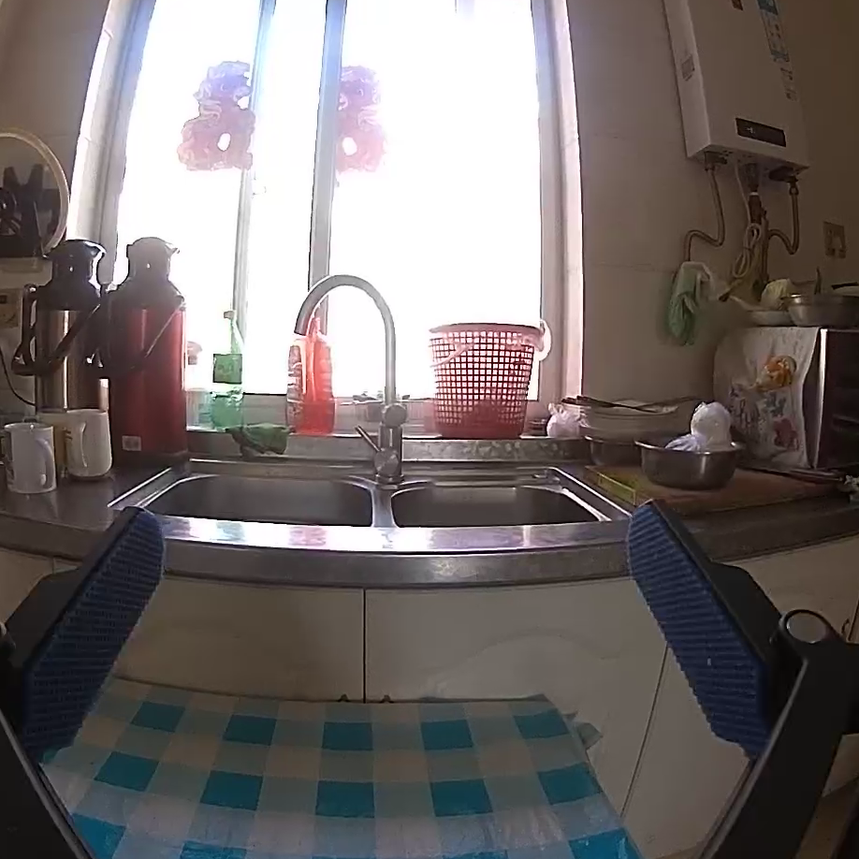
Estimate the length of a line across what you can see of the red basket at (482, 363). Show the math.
Actual size ≈ 23.0 cm
Edges: (489, 323), (489, 438)
Size in pixels = 438 − 323 = 115 px
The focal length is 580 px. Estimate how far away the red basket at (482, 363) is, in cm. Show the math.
Distance from the camera = focal length × actual size ÷ size in pixels = 580 × 23.0 ÷ 115 = 116.0 cm
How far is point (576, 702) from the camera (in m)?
0.635
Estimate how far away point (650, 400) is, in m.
1.174
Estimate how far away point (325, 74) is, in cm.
129.5
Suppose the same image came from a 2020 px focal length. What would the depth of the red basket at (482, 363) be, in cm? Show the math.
Distance from the camera = focal length × actual size ÷ size in pixels = 2020 × 23.0 ÷ 115 = 404.0 cm
